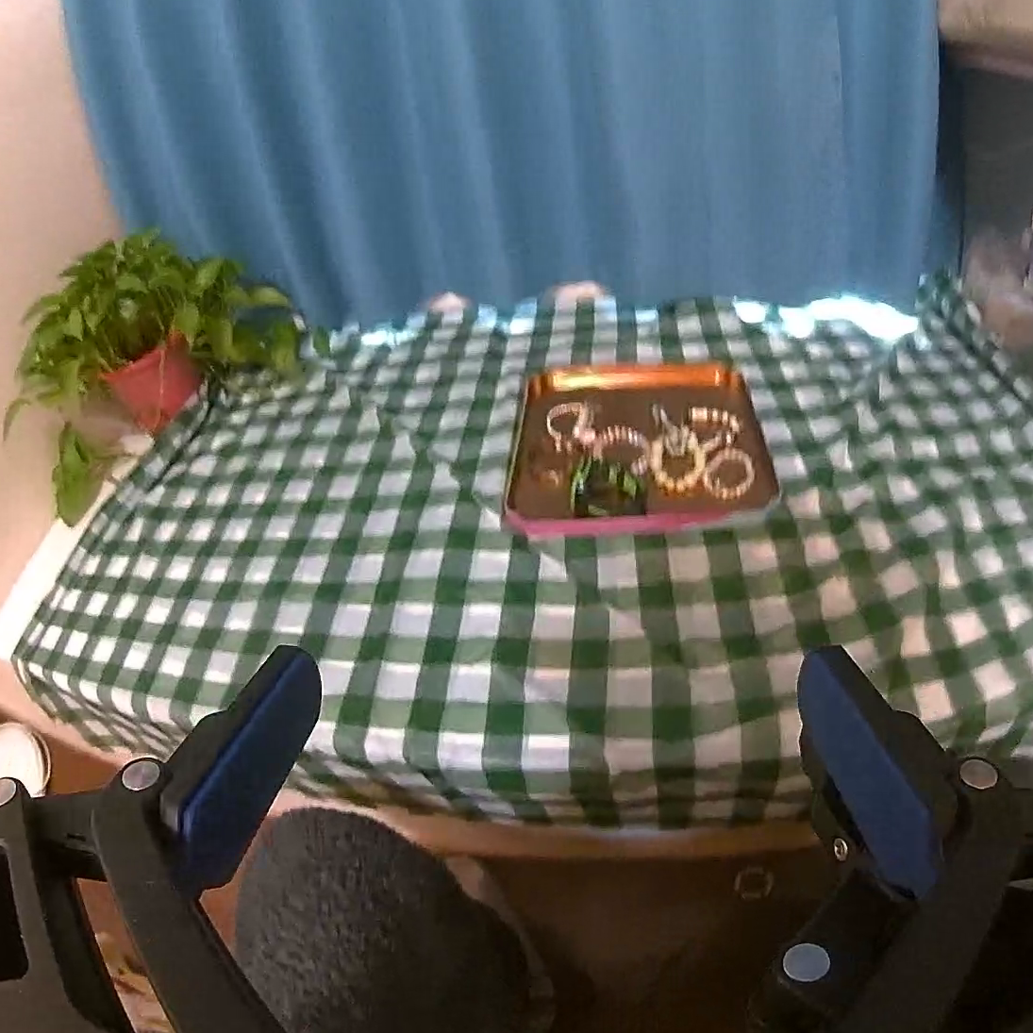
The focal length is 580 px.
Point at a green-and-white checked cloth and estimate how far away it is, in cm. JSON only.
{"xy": [943, 534], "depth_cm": 42.9}
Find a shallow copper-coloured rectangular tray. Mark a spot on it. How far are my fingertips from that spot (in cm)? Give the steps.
Where the fingertips would meet: at (555, 631), depth ≈ 13.1 cm
Shallow copper-coloured rectangular tray: at (624, 393), depth ≈ 67.0 cm
Ahead = object depth − fingertip depth = 67.0 − 13.1 = 53.9 cm
Right of the fingertips ≈ 8.1 cm
Down from the fingertips ≈ -13.6 cm
Total distance = √(ahead² + right² + down²) = √(53.9² + 8.1² + (-13.6)²) = 56.2 cm
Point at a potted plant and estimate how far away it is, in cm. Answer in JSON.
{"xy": [141, 321], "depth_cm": 62.5}
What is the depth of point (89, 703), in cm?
42.3
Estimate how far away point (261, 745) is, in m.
0.086
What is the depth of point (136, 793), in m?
0.062
